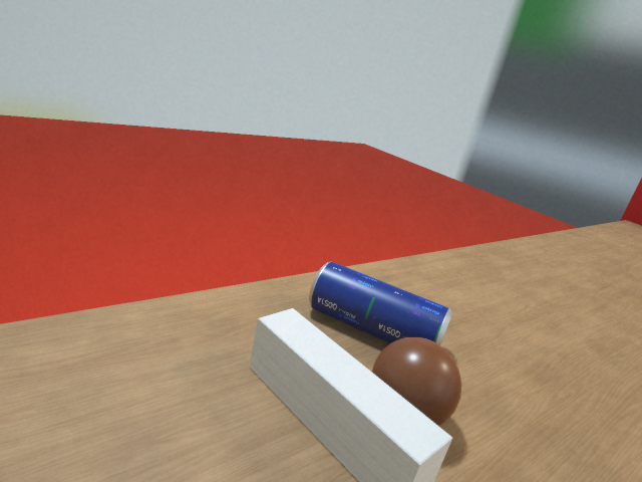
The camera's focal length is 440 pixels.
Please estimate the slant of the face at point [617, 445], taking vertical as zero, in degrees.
Roughly 90°.

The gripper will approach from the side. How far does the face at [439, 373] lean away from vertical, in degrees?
Roughly 53°.

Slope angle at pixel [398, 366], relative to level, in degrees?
Roughly 50°.

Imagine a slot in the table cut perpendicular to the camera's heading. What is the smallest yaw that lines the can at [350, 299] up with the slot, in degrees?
Roughly 26°.

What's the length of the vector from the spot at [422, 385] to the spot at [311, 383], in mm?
Roughly 76 millimetres.

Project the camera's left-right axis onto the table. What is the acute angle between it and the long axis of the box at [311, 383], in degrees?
Roughly 47°.

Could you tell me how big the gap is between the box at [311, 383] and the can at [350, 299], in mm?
Roughly 68 millimetres.

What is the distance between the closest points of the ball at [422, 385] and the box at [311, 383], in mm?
Roughly 6 millimetres.

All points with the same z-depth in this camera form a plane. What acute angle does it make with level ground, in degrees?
Roughly 68°.

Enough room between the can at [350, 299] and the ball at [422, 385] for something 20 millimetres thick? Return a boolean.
True

